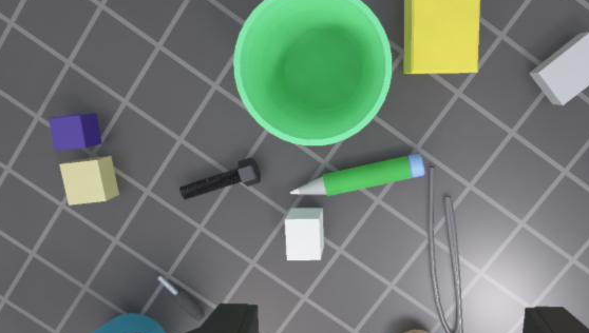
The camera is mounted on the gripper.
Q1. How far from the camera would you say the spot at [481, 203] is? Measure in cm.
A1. 33.1 cm.

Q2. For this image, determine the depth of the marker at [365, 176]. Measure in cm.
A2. 32.4 cm.

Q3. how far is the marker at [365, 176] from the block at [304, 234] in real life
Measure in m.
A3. 0.054 m.

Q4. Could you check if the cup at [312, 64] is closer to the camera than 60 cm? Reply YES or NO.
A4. YES.

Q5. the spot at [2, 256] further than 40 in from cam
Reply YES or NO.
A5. NO.

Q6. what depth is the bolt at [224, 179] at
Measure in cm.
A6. 34.0 cm.

